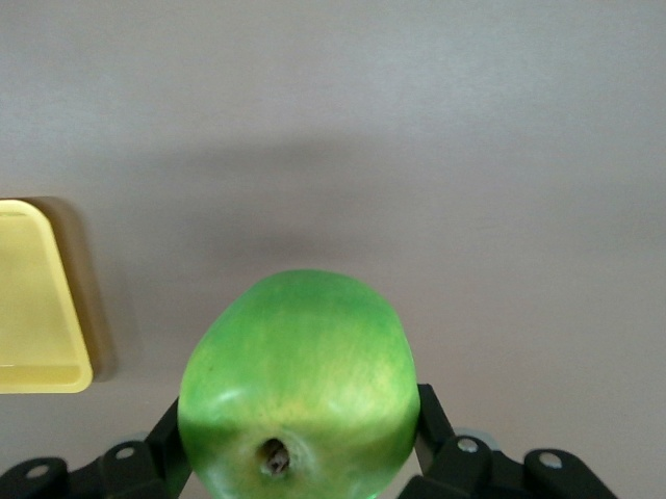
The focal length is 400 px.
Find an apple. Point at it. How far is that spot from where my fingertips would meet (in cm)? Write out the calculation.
Where the fingertips would meet: pixel (308, 397), depth ~ 16.4 cm
Apple: pixel (299, 408), depth ~ 10.6 cm
Forward = object depth - fingertip depth = 10.6 - 16.4 = -5.8 cm
Right of the fingertips ~ 0.1 cm
Down from the fingertips ~ -1.8 cm
Distance = sqrt(forward**2 + right**2 + down**2) = sqrt((-5.8)**2 + 0.1**2 + (-1.8)**2) = 6.1 cm
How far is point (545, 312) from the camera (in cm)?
48.6
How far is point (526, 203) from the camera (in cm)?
44.5
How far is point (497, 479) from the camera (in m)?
0.10
